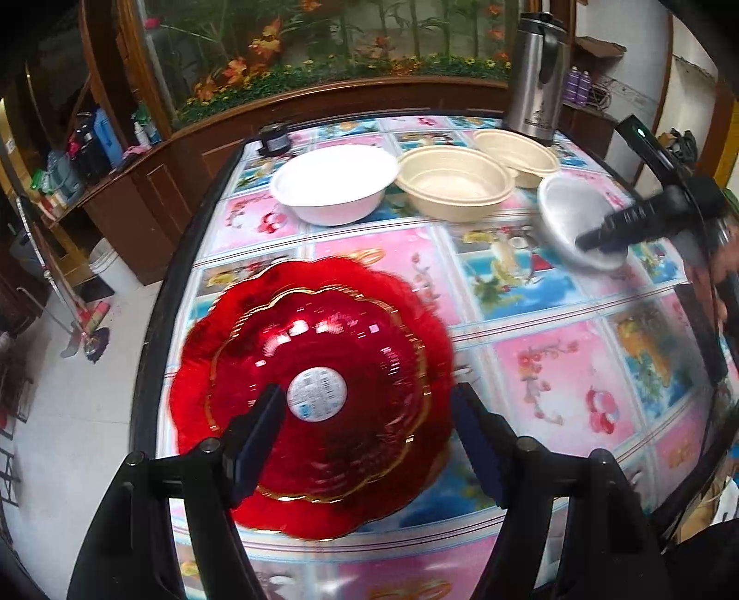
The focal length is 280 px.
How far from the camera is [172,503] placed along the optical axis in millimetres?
155

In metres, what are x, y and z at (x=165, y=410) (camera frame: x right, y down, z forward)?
(-0.194, 0.094, 0.208)

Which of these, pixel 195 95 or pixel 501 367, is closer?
pixel 501 367

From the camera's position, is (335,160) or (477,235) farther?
(335,160)

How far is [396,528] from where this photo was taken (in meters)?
0.149

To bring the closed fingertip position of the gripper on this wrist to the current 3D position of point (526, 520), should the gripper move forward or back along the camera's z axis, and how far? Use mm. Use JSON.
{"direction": "back", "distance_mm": 86}

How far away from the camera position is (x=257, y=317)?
22.4 centimetres

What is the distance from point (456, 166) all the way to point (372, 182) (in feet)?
0.408

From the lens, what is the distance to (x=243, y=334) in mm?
218

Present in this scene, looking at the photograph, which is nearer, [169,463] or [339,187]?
[169,463]

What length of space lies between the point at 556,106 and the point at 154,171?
5.042ft

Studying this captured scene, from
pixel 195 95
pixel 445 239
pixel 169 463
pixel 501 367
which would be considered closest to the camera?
pixel 169 463

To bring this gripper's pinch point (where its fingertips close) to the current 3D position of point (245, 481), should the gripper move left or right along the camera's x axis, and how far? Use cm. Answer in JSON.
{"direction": "left", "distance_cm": 3.7}

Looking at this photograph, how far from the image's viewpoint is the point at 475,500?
15.5 cm

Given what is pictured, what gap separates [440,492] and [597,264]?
0.266 meters

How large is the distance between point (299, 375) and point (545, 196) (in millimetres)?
311

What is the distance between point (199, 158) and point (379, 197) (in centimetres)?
126.3

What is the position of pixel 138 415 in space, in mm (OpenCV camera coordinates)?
(-235, 106, 203)

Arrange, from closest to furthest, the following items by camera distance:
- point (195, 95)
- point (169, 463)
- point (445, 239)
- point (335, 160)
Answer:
1. point (169, 463)
2. point (445, 239)
3. point (335, 160)
4. point (195, 95)

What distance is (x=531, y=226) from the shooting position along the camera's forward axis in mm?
302

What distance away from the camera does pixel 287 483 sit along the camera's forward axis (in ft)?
0.497

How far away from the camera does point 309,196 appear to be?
344 millimetres

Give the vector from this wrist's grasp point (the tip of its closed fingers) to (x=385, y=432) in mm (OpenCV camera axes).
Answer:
(11, 45, 44)

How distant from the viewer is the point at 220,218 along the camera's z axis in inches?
14.44

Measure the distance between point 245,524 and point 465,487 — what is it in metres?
0.147

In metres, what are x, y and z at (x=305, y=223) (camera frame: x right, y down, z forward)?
(-0.078, -0.108, 0.331)

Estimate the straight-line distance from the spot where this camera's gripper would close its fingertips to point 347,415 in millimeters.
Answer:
79
